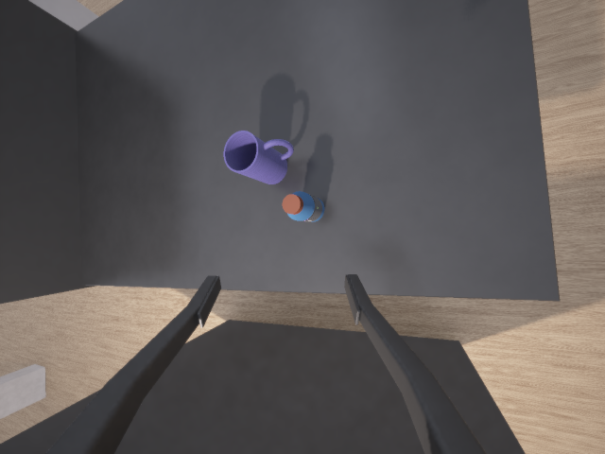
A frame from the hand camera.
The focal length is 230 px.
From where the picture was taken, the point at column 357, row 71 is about 16 inches away.
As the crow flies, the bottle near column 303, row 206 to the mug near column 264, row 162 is 4 inches.
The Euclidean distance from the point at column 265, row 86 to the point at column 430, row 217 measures 16 inches.
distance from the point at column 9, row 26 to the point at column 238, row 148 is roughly 32 inches
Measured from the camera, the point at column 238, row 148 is 16 inches away.
